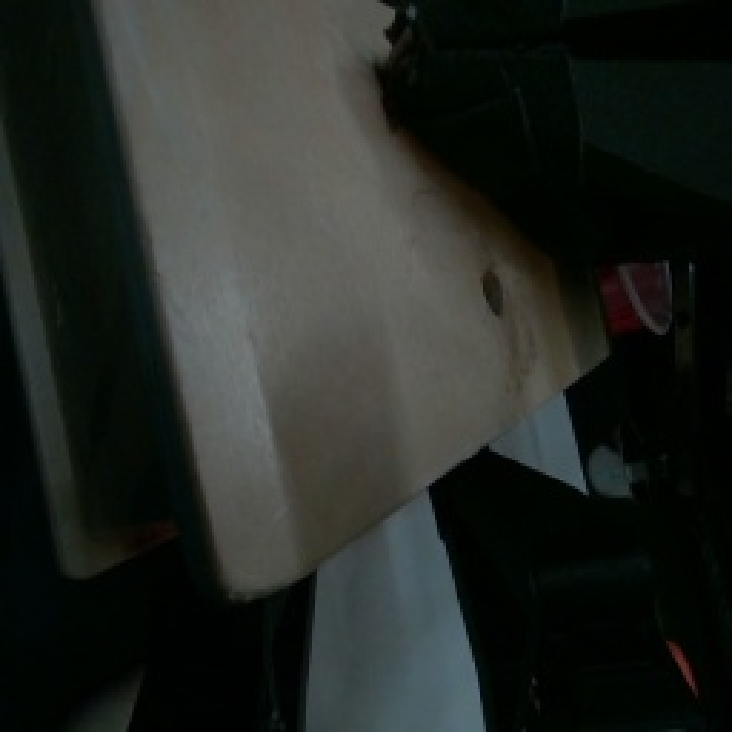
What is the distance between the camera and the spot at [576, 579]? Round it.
7 centimeters.
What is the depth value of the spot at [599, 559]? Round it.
7 centimeters.
